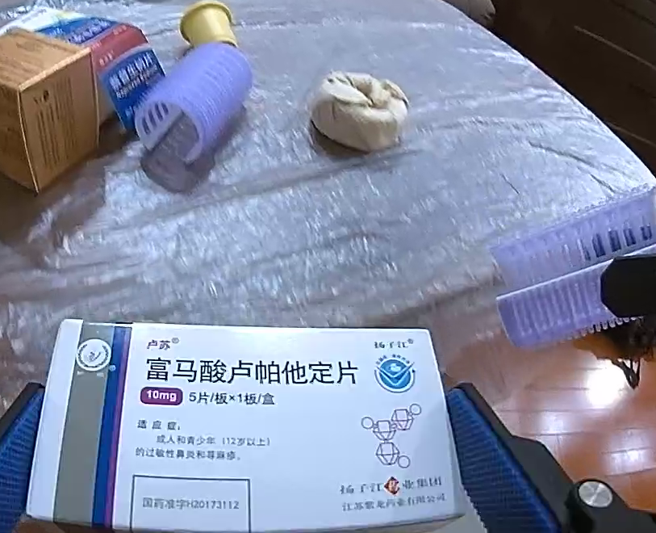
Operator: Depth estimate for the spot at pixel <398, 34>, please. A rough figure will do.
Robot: 39 cm
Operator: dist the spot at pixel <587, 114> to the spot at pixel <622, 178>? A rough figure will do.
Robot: 9 cm
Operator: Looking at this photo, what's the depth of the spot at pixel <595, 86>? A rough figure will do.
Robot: 106 cm
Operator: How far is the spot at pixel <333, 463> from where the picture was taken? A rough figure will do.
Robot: 10 cm
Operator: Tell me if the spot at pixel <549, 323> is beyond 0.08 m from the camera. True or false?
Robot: true
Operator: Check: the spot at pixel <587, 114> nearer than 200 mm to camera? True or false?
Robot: false
